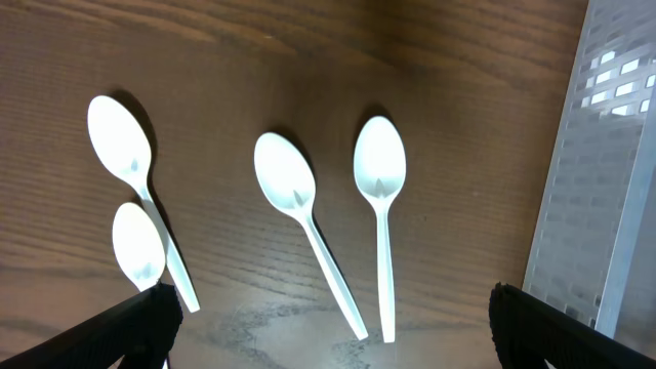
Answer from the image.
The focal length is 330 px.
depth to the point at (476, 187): 25.0 cm
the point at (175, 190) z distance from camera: 24.7 cm
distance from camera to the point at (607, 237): 17.9 cm
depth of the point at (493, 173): 25.0 cm
